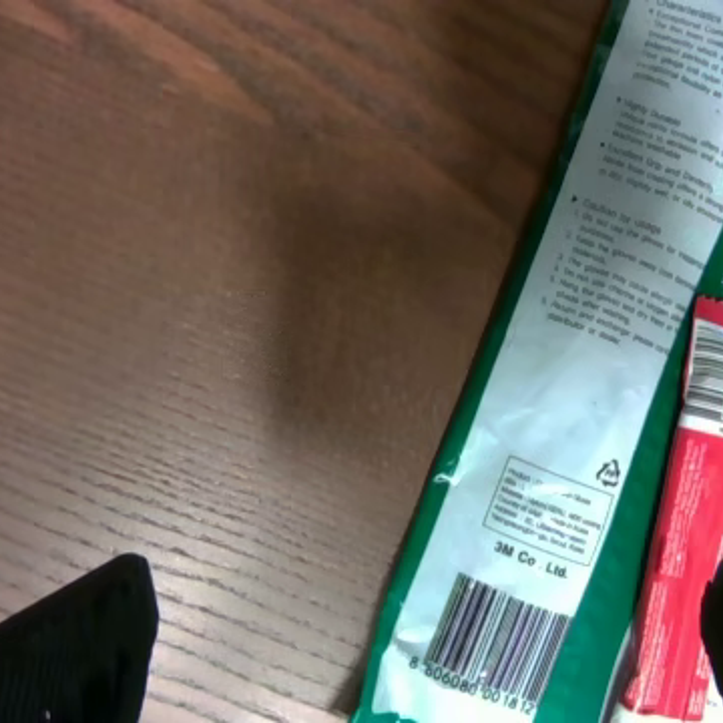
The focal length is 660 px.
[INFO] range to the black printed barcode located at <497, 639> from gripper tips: 0.109 meters
